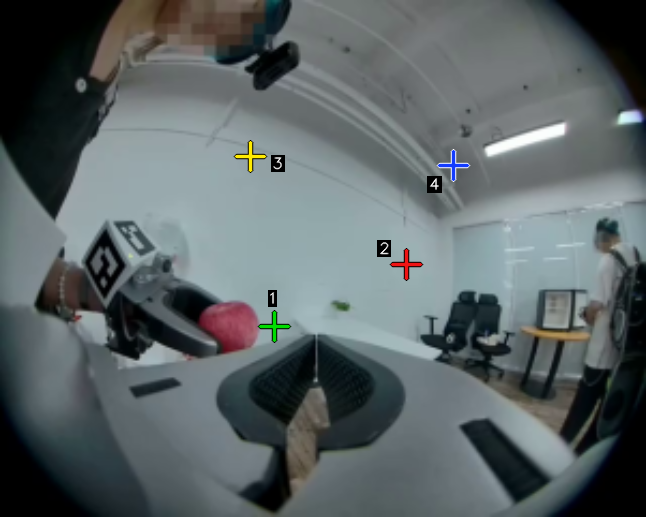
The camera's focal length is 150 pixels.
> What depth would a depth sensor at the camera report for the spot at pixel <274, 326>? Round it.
1.1 m.
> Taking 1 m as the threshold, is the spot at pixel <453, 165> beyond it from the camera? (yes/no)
Yes.
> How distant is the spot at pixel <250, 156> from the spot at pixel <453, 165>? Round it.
3.3 m.
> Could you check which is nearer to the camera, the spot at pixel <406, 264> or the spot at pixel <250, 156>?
The spot at pixel <250, 156>.
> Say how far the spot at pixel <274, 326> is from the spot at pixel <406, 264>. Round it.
1.8 m.
